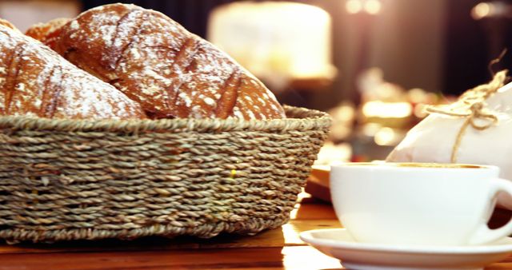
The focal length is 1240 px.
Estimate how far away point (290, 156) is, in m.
0.886
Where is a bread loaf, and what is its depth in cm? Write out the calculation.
Location: (162, 65)
Edge pixels: (63, 26), (284, 114)
Span in the image = sqrt((284 - 63)^2 + (114 - 26)^2) = 238 px
True span ≈ 18.2 cm
Depth = focal length * true span / span in the image = 1240 * 18.2 / 238 = 94.8 cm
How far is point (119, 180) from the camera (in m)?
0.837
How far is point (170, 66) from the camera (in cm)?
94.4
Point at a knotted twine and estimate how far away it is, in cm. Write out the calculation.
Location: (472, 109)
Edge pixels: (450, 161), (507, 70)
Span in the image = sqrt((507 - 450)^2 + (161 - 70)^2) = 107 px
True span ≈ 8.2 cm
Depth = focal length * true span / span in the image = 1240 * 8.2 / 107 = 95.0 cm
